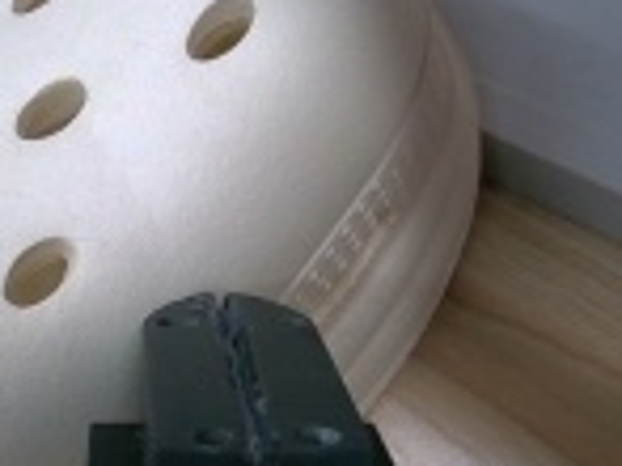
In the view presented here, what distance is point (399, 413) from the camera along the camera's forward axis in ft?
0.488

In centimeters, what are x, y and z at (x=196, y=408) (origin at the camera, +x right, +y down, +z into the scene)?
(-1.0, 1.6, 8.1)

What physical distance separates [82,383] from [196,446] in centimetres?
1.9

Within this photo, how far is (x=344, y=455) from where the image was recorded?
7.8 centimetres

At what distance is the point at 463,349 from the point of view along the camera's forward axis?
153 mm

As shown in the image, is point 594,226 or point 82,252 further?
point 594,226

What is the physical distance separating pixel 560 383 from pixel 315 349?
6.8 cm

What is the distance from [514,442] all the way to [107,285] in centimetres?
7.7

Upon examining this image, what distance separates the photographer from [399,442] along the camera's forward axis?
146 millimetres

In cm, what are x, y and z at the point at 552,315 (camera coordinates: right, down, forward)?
(3.7, 1.4, 15.4)

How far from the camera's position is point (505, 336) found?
0.504ft

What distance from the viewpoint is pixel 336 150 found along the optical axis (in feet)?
0.396

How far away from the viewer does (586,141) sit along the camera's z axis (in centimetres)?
16.1

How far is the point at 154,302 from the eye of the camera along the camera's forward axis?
9.7 centimetres

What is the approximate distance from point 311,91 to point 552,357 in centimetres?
5.7

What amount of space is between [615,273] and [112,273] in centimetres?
9.3

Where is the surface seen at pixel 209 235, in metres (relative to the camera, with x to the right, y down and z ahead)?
(-0.012, 0.000, 0.104)

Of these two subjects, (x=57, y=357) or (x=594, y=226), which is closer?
(x=57, y=357)

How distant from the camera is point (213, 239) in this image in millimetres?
104

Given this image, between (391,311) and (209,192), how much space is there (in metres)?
0.039
